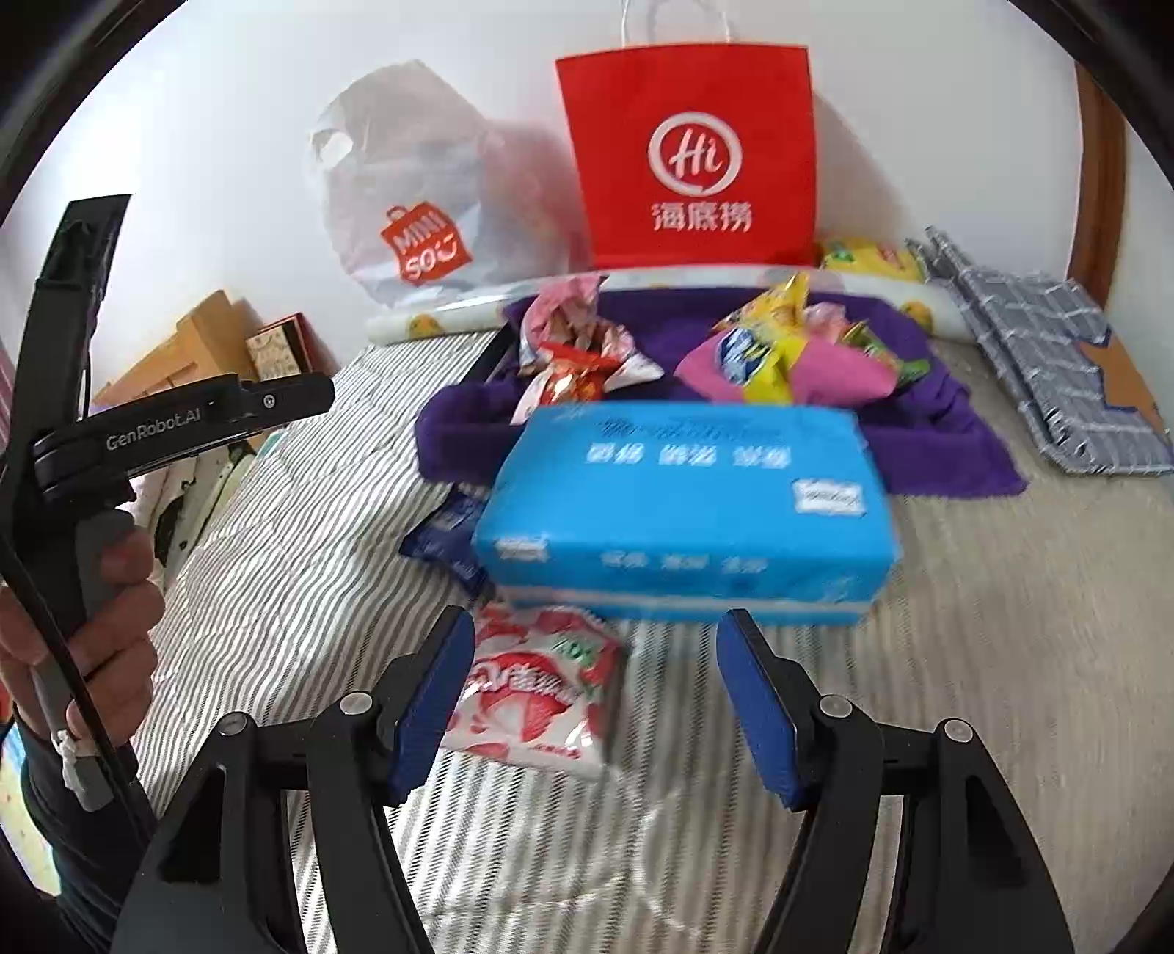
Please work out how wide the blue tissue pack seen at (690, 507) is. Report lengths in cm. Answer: 9.4cm
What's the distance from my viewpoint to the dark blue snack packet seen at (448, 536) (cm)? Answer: 22.2cm
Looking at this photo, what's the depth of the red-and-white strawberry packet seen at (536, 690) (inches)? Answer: 5.9in
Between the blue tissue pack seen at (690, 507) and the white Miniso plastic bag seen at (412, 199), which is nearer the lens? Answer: the blue tissue pack
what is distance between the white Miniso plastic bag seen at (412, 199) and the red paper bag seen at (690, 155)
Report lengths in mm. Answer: 270mm
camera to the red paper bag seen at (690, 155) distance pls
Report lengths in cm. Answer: 31.7cm
